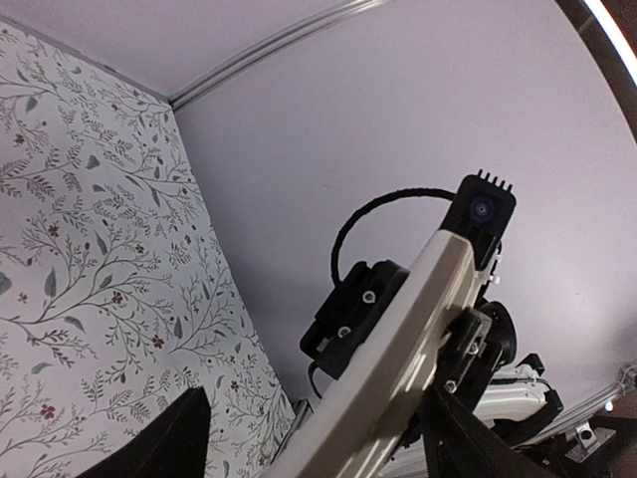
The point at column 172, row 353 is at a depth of 39 cm.
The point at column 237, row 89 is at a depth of 70 cm.
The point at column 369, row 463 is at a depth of 7 cm.
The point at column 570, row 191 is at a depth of 56 cm.
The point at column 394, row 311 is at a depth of 9 cm.
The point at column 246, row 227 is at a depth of 70 cm.
